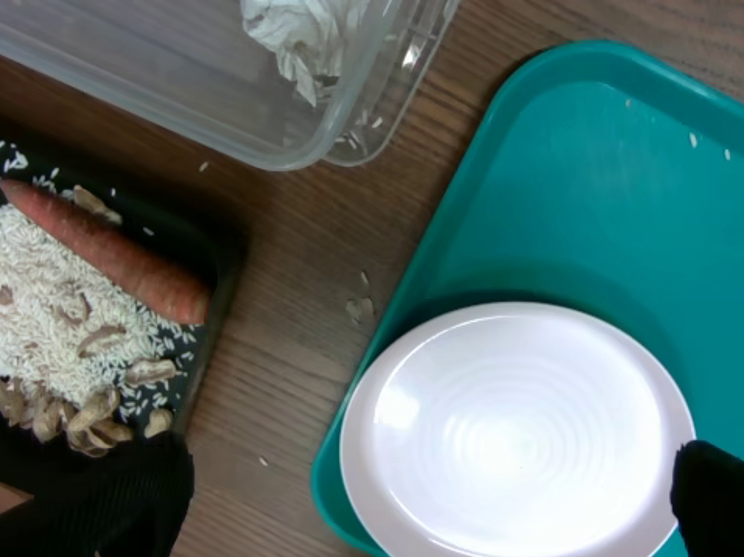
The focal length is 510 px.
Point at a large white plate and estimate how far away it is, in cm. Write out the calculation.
Position in the image: (517, 425)
Opposite edges: (342, 432), (693, 430)
Size in the image = sqrt((693 - 342)**2 + (432 - 430)**2) = 351 px
True size ~ 18.9 cm
Distance from the camera = focal length * true size / size in the image = 510 * 18.9 / 351 = 27.5 cm
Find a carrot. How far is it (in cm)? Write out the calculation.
Position in the image: (154, 279)
Opposite edges: (92, 265), (114, 228)
Size in the image = sqrt((114 - 92)**2 + (265 - 228)**2) = 43 px
True size ~ 2.1 cm
Distance from the camera = focal length * true size / size in the image = 510 * 2.1 / 43 = 24.9 cm
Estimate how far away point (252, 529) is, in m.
0.327
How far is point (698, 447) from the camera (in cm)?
8.9
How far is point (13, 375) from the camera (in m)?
0.299
